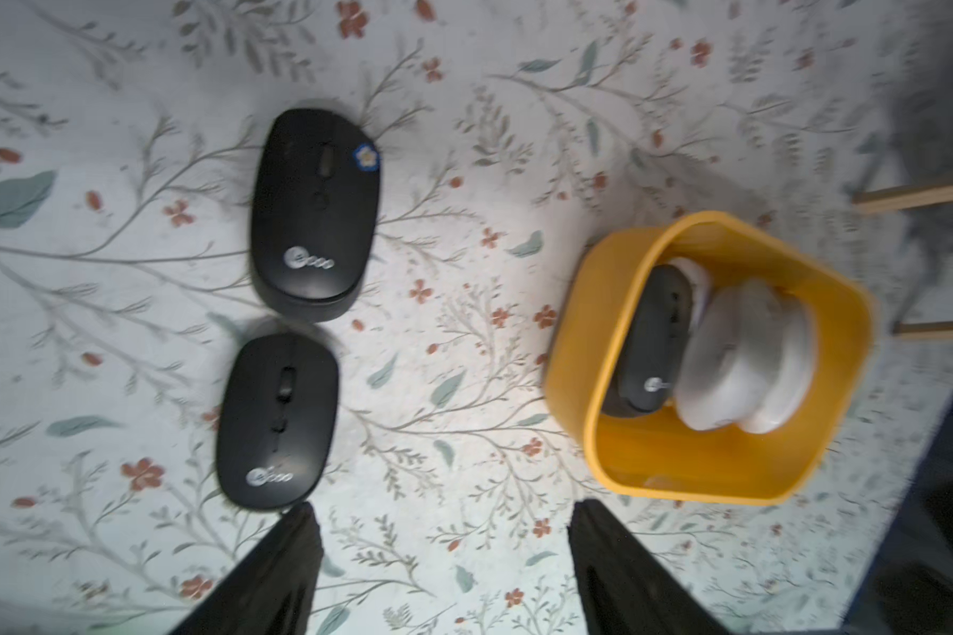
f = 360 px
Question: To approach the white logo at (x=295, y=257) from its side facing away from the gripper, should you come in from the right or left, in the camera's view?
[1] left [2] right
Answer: [1] left

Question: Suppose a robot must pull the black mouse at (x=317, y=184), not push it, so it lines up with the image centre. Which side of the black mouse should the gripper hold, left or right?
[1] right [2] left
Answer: [1] right

